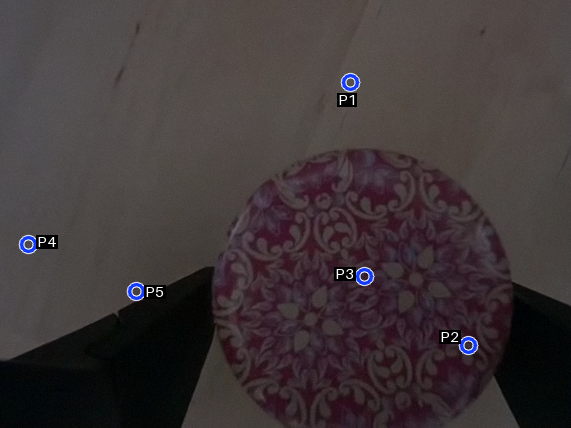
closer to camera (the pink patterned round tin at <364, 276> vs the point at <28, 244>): pink patterned round tin at <364, 276>
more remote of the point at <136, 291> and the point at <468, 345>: point at <136, 291>
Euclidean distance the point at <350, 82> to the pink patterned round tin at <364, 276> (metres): 0.073
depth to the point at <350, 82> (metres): 0.123
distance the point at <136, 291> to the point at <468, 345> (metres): 0.097
